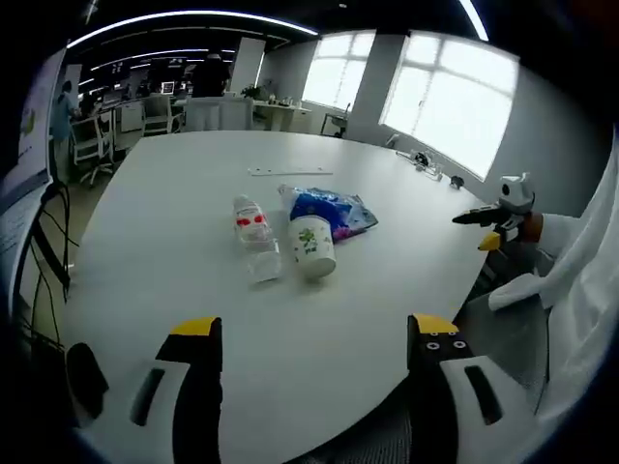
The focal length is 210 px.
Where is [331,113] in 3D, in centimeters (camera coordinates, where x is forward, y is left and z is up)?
(346.2, -31.0, 223.0)

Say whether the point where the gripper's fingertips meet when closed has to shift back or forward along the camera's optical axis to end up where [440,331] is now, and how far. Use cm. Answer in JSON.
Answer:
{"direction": "back", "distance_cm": 3.9}

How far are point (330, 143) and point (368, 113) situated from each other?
229.6 centimetres

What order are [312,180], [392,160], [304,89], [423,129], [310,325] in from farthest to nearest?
[304,89] → [423,129] → [392,160] → [312,180] → [310,325]

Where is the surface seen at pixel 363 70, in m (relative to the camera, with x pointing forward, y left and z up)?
(2.677, -0.838, 2.782)

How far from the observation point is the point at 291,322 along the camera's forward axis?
0.789ft

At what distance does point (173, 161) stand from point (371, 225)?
626mm

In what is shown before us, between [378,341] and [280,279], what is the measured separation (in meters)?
0.169

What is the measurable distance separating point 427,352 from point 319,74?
4.866 m

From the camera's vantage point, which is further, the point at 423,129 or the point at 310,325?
the point at 423,129

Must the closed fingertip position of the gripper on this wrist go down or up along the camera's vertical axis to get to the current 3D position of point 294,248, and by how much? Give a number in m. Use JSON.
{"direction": "up", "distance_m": 0.022}

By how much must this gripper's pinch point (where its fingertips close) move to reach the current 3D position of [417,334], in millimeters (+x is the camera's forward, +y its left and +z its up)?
(-38, -56, -5)

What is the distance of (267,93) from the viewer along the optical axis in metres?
3.001

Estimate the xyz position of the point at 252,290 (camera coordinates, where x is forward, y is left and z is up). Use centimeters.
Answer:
(26.4, 8.6, -8.4)

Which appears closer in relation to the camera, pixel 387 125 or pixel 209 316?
pixel 209 316

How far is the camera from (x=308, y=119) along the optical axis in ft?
10.880

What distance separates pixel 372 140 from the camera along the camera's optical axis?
2.893 metres

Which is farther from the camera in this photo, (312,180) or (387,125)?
(387,125)

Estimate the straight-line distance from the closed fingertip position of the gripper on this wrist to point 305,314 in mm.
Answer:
145

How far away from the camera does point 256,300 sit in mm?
253

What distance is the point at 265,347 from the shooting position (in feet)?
0.668

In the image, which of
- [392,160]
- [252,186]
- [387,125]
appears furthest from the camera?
[387,125]

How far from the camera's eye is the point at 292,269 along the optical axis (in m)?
0.314

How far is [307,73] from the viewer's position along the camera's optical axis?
3757 mm

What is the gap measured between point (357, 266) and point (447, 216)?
604mm

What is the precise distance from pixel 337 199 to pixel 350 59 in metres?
3.968

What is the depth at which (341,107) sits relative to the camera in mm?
3290
